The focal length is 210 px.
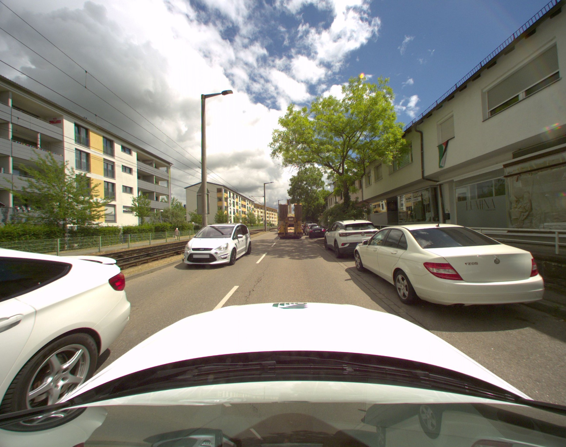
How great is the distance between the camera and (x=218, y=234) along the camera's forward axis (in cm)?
947

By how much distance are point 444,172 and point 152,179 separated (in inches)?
1535

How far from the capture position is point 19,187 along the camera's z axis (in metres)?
15.9

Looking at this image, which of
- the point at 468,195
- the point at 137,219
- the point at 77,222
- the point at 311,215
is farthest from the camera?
the point at 311,215

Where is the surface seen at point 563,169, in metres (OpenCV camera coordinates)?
(8.21, -1.56, 6.30)

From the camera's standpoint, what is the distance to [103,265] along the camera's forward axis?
7.79 ft

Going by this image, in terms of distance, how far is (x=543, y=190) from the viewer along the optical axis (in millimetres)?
6821

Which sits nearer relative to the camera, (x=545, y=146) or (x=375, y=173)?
(x=545, y=146)

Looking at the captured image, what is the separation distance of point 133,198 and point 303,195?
28264mm

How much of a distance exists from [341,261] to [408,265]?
15.3 ft

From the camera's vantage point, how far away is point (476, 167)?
377 inches

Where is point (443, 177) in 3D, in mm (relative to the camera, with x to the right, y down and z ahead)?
(8650, -2423, 11672)

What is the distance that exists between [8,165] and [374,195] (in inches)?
1207

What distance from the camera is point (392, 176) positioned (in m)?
15.6

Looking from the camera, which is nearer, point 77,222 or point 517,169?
point 517,169

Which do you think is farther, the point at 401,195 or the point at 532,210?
the point at 401,195

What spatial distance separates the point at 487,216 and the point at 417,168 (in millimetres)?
4766

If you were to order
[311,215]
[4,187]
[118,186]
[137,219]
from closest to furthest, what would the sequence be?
[4,187]
[118,186]
[137,219]
[311,215]

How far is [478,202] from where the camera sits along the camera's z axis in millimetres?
9541

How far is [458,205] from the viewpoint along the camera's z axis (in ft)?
34.1

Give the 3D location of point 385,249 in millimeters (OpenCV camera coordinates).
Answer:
(2183, 588, 4682)

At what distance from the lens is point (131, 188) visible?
30.1 metres

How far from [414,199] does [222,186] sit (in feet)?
193
